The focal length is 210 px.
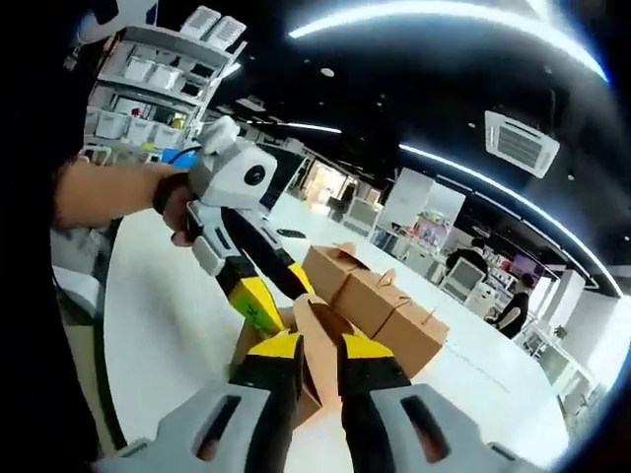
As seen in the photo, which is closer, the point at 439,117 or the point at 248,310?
the point at 248,310

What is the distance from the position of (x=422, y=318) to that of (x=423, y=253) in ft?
9.717

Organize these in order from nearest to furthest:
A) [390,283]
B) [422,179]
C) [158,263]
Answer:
[158,263]
[390,283]
[422,179]

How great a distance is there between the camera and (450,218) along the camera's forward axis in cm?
335.4

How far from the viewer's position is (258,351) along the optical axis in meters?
0.085

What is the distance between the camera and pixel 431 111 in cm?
221.5

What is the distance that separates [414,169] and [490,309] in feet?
12.806

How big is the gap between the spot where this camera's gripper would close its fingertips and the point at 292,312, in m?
0.045

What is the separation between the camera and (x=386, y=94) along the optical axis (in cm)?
239.3

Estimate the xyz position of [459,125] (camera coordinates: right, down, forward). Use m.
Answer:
(1.925, -1.544, 2.065)

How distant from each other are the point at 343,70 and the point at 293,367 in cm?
331.5

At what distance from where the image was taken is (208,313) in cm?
22.3

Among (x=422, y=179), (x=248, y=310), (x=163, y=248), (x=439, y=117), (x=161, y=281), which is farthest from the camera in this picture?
(x=422, y=179)

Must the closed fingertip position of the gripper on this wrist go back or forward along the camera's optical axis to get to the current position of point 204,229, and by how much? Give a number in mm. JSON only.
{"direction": "forward", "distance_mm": 24}

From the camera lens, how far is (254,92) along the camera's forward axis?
13.010 feet

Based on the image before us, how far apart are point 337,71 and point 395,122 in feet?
4.536

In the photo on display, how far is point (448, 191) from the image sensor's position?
3.482 metres

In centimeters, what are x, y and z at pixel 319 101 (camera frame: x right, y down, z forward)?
(0.2, -277.6, 359.7)

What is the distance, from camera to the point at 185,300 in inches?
8.68

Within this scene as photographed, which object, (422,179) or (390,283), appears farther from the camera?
(422,179)

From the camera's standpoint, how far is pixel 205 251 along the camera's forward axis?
14.7 centimetres

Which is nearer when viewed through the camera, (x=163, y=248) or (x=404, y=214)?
(x=163, y=248)

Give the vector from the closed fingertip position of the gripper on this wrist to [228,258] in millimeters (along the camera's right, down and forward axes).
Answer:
(-81, -39, 20)

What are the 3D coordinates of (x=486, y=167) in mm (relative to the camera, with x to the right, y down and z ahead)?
(2749, -1170, 2461)

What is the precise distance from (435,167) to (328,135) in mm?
2678

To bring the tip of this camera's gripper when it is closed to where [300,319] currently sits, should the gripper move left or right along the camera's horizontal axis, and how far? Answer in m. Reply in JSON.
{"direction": "left", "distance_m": 0.026}

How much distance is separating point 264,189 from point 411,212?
488.5cm
